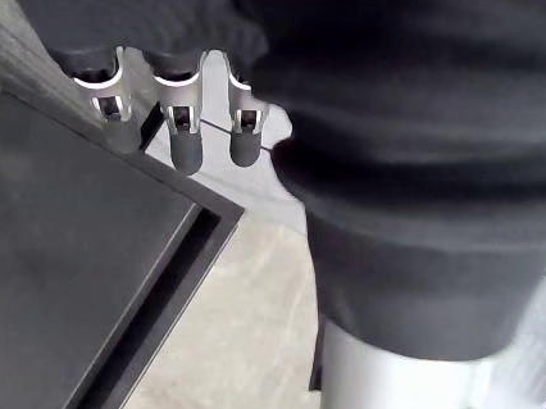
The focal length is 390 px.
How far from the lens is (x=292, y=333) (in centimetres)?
24.6

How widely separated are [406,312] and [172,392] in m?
0.236

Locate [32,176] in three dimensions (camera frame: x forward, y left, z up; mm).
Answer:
(356, 233, 27)

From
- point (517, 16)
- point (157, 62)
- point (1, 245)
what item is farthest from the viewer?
point (1, 245)

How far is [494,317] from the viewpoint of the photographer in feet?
0.225

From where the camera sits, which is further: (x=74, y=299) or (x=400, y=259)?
(x=74, y=299)

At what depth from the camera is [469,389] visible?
71 mm

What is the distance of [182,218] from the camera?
0.962 feet

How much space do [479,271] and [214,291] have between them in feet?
0.733

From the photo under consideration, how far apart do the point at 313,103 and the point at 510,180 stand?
0.099 feet

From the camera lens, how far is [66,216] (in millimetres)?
328

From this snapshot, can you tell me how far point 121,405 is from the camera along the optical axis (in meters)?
0.261

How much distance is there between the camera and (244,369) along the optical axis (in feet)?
0.809

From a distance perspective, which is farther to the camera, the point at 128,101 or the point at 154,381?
the point at 154,381

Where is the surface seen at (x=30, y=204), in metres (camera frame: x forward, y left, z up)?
(0.344, 0.228, 0.000)

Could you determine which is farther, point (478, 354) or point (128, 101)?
point (128, 101)

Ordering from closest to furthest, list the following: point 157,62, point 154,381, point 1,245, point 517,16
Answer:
point 517,16, point 157,62, point 154,381, point 1,245

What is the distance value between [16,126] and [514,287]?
1.490ft

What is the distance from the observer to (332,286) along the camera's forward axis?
7.3 cm

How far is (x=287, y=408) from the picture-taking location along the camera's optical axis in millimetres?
233

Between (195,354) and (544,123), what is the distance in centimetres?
24.9

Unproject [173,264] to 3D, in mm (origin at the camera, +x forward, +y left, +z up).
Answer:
(283, 75, -46)
